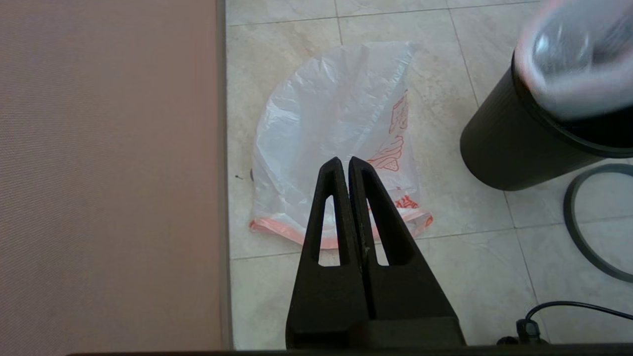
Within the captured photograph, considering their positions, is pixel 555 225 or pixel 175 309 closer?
pixel 175 309

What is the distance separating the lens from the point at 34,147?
221 millimetres

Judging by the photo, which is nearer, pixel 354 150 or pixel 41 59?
pixel 41 59

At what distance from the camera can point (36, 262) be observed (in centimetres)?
21.4

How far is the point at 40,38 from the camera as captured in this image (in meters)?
0.235

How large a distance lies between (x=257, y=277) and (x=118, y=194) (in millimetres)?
395

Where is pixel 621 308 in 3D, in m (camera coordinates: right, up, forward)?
(0.609, -0.262, 0.644)

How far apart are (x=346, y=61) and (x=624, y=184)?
70.5 cm

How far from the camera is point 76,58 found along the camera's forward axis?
269 mm

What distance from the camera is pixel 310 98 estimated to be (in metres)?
0.597

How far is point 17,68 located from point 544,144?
2.048 feet

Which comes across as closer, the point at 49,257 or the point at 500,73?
the point at 49,257

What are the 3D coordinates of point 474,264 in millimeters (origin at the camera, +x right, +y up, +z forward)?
(329, -181, 674)

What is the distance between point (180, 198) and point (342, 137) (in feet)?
0.900

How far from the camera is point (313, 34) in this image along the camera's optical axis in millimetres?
905

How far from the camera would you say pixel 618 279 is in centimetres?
66.1

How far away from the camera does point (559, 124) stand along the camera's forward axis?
1.535 feet

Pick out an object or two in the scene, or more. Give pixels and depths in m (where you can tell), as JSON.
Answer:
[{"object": "new bag", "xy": [342, 133], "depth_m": 0.552}, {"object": "cable", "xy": [571, 303]}, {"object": "black bin", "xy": [516, 143], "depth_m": 0.558}]
